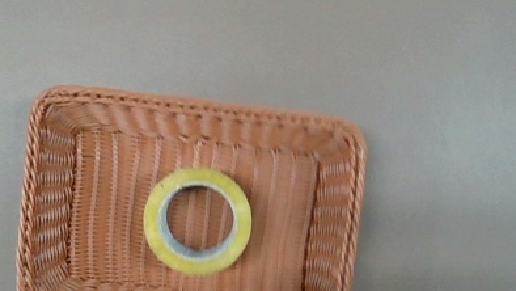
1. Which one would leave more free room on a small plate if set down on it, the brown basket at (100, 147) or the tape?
the tape
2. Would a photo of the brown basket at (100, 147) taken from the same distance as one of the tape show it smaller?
no
